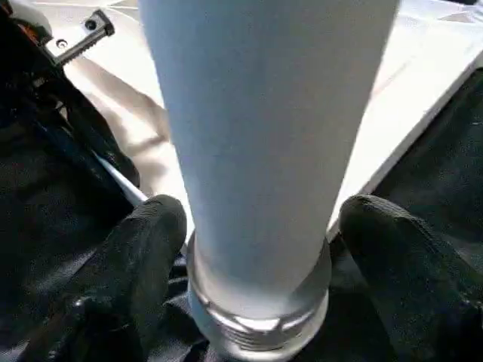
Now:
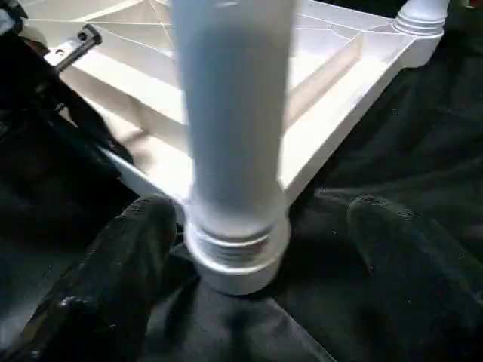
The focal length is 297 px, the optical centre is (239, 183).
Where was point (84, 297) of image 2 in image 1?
on the gripper
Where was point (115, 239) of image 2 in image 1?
on the gripper
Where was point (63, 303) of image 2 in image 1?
on the gripper
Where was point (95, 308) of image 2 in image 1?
on the gripper
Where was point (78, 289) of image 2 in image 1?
on the gripper
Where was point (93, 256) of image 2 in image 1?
on the gripper
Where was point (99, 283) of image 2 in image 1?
on the gripper
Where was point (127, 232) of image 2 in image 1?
on the gripper
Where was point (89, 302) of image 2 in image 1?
on the gripper
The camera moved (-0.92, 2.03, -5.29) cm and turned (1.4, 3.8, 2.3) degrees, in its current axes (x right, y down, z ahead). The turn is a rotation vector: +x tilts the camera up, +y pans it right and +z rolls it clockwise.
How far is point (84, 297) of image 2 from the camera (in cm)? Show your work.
Same point in image 1: it moves with the camera, so can't triangulate
Depth by eye ≈ 5.6 cm
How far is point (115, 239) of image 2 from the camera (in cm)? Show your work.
Same point in image 1: it moves with the camera, so can't triangulate
Depth by eye ≈ 7.2 cm
